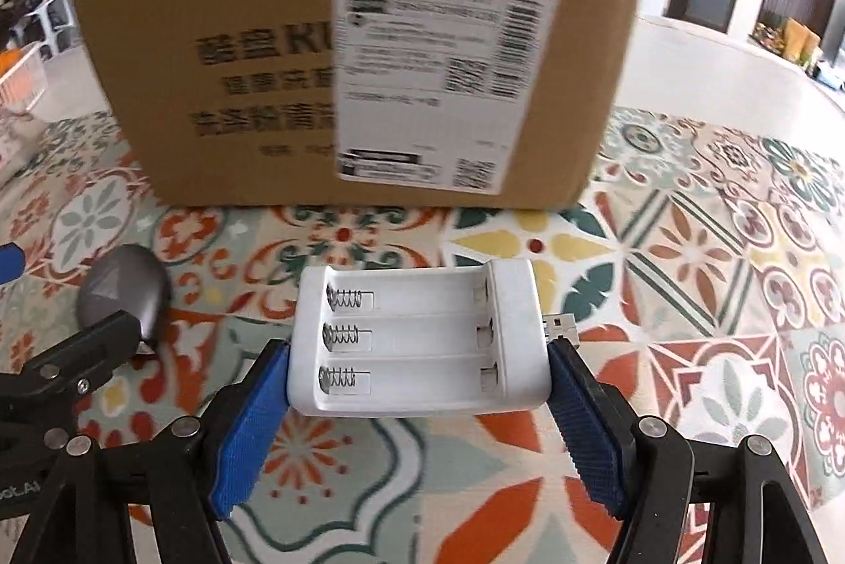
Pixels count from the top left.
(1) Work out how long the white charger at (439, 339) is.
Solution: 7.4 cm
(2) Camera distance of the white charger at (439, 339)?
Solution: 12.1 cm
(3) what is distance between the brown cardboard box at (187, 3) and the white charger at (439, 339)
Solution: 15.1 cm
